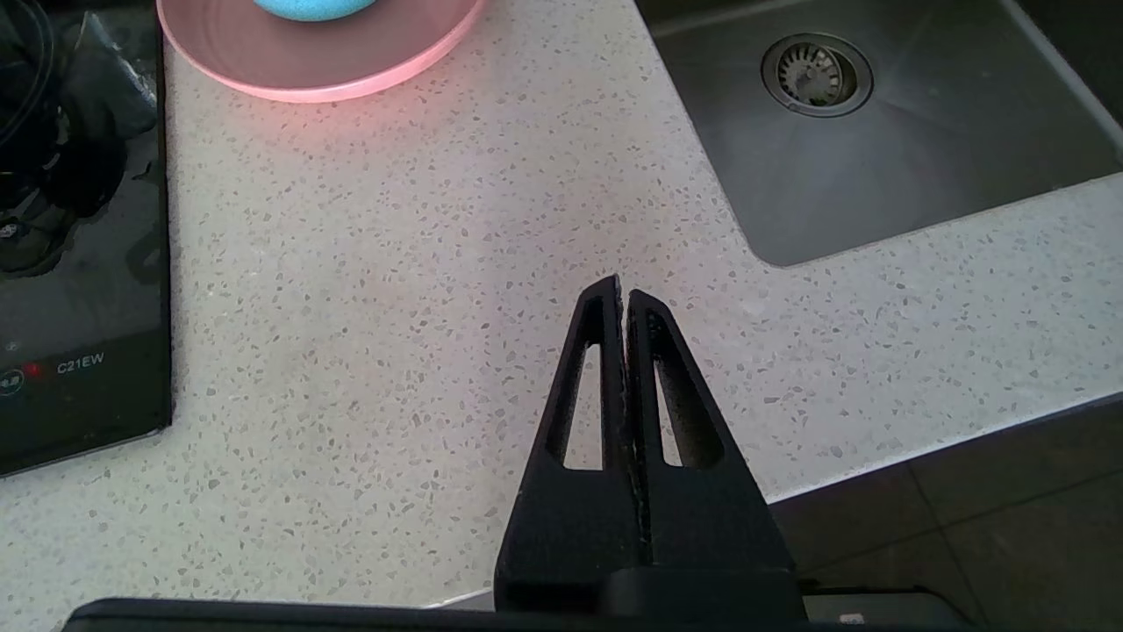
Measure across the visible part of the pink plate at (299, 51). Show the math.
Actual span ≈ 14.8 cm
Edges: (179, 51), (448, 51)
Span in the image = 448 - 179 = 269 px
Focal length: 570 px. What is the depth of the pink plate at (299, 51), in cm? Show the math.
Depth = focal length · actual span / span in the image = 570 · 14.8 / 269 = 31.4 cm
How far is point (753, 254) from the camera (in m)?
0.283
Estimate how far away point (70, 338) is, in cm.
28.0
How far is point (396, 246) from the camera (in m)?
0.291
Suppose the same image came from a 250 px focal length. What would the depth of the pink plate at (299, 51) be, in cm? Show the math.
Depth = focal length · actual span / span in the image = 250 · 14.8 / 269 = 13.8 cm
